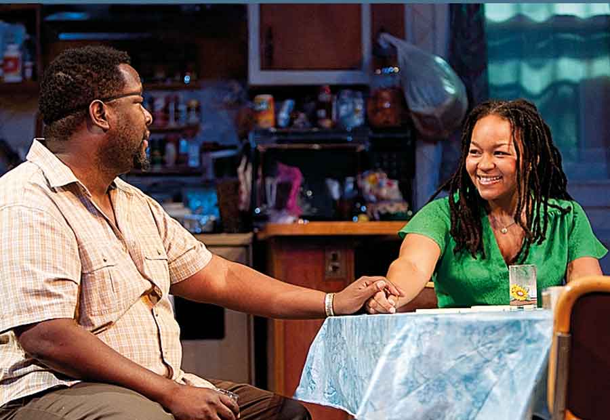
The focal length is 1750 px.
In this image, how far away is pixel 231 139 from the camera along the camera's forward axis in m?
10.3

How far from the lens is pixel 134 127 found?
414cm

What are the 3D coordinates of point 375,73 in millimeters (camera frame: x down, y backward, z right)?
(-758, -9736, 393)

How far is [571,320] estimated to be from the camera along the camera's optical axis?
2.61 metres

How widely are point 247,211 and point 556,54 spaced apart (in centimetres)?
197

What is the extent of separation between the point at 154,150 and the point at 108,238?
621cm

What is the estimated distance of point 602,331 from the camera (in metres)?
2.60

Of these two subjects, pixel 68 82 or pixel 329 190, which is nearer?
pixel 68 82

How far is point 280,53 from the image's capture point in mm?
9648

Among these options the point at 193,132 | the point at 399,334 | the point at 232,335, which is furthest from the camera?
the point at 193,132

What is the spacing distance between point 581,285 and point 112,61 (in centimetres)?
182

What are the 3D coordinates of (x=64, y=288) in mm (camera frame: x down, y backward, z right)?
(161, -3568, -490)

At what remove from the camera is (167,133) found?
1023cm

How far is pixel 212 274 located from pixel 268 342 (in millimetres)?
4217

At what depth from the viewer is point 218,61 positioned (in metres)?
10.3

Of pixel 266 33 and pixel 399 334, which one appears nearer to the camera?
pixel 399 334

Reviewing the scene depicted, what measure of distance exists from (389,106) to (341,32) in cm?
53

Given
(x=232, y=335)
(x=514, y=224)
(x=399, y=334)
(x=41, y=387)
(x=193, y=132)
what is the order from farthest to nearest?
(x=193, y=132)
(x=232, y=335)
(x=514, y=224)
(x=41, y=387)
(x=399, y=334)

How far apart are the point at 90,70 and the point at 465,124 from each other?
1377 millimetres

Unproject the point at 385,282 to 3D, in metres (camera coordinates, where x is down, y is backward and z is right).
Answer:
(0.17, -4.08, 0.19)

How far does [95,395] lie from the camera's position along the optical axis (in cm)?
347

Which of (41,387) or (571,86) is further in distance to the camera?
(571,86)

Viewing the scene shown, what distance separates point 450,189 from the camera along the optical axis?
4.97 metres
